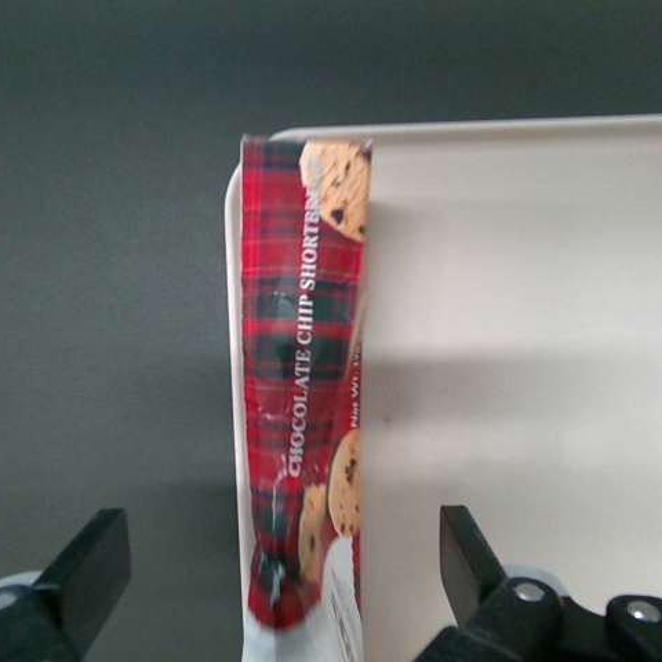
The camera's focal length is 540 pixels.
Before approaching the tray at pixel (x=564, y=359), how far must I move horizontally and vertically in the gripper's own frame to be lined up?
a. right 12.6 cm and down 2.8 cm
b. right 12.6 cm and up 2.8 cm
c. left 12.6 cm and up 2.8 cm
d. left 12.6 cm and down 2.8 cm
b
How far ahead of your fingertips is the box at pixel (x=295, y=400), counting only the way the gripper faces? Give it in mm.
11 mm
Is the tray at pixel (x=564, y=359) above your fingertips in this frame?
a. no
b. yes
b
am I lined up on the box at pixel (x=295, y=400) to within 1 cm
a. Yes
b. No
b
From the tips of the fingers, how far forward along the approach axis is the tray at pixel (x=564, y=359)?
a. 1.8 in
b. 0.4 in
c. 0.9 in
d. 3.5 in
d
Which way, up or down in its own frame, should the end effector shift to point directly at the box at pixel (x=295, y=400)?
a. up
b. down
a
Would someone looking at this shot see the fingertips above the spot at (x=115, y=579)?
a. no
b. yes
b
